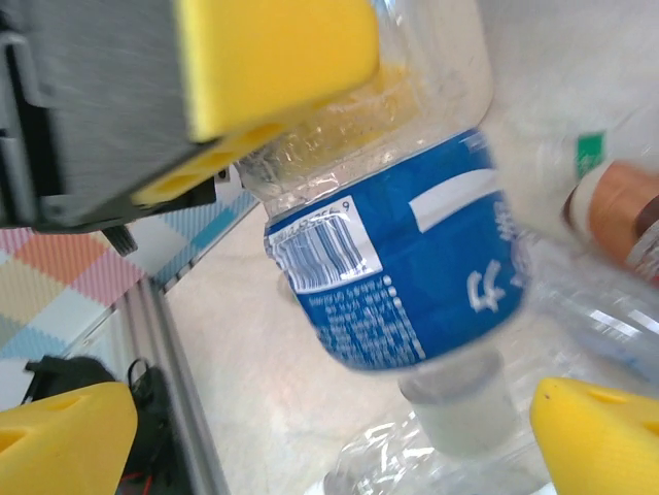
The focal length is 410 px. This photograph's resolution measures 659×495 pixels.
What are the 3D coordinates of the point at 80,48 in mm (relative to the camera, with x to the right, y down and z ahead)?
(-45, -37, 74)

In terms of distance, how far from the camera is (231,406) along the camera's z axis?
408 mm

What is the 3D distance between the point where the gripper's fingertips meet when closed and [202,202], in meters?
0.088

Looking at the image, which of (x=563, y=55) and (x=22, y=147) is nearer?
(x=22, y=147)

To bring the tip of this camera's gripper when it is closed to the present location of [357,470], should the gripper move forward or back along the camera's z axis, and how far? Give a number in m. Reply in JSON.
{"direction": "forward", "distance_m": 0.212}

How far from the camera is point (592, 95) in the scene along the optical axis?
1.310 feet

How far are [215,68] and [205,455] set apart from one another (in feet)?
1.333

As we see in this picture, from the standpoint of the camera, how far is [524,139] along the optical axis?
0.412 meters

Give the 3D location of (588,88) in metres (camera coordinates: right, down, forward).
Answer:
(0.268, -0.163, 0.407)

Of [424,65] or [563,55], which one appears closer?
[424,65]

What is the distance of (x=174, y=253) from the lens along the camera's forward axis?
682 millimetres

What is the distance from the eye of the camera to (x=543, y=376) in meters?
0.278

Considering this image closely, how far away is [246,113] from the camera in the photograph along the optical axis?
0.227ft

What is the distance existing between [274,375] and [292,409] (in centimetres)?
4.5

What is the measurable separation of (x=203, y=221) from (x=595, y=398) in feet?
2.161

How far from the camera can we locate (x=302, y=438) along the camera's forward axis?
0.346 m

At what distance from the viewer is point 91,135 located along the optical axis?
7.8 centimetres

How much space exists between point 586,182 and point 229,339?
381 mm

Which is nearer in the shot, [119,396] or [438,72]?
[119,396]

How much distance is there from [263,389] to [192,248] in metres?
0.359

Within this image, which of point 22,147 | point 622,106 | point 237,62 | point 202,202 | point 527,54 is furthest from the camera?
point 527,54

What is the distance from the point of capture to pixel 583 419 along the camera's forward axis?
76 millimetres

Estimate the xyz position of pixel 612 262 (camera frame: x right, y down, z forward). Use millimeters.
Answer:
(190, 9, 265)

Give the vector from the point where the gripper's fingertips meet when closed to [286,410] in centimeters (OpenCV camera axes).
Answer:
(-3.6, 11.4, 27.8)

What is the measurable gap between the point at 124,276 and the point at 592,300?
0.644m

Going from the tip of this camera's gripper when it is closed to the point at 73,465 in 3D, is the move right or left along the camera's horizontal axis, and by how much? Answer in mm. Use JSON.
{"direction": "left", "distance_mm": 47}

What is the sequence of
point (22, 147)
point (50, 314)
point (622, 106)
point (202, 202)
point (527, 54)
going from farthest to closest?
point (50, 314), point (527, 54), point (622, 106), point (202, 202), point (22, 147)
